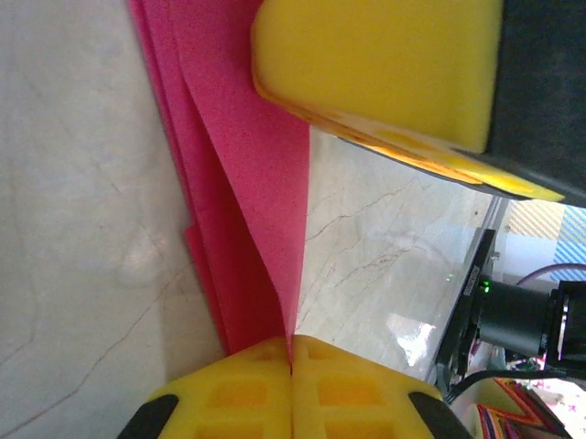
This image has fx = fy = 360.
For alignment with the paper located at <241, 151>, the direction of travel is left.
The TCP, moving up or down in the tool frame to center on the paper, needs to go 53 millimeters up.
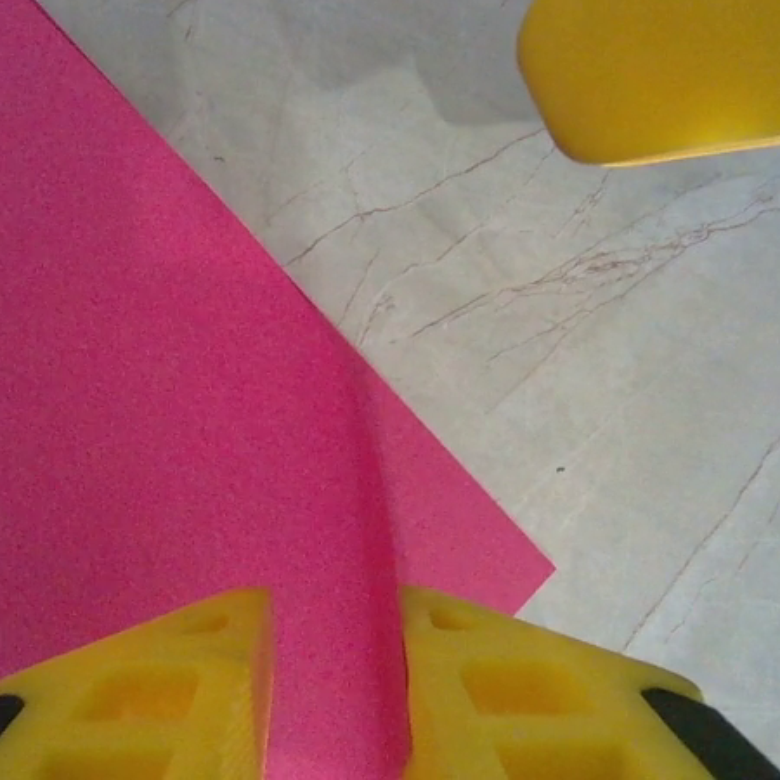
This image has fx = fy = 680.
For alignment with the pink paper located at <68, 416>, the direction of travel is left.
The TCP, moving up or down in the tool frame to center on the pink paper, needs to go 15 millimeters up.
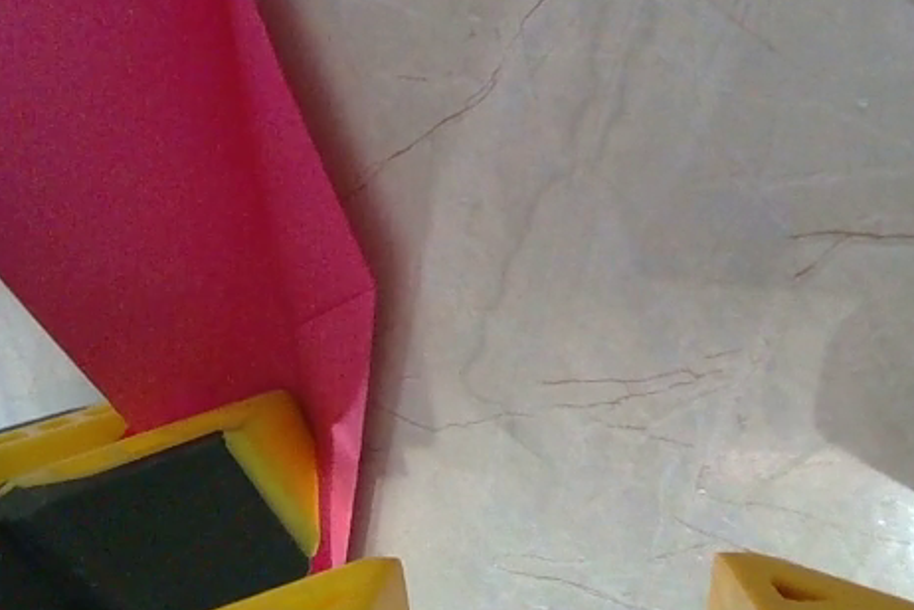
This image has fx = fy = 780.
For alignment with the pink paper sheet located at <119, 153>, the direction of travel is left.
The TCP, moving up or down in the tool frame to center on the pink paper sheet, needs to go 29 millimeters up.
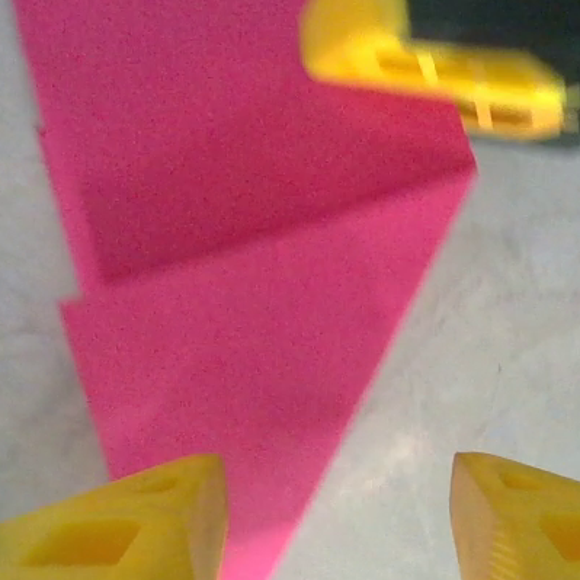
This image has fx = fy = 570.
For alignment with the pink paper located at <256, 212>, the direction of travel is left.
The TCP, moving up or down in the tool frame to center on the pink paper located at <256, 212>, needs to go 23 millimeters up.
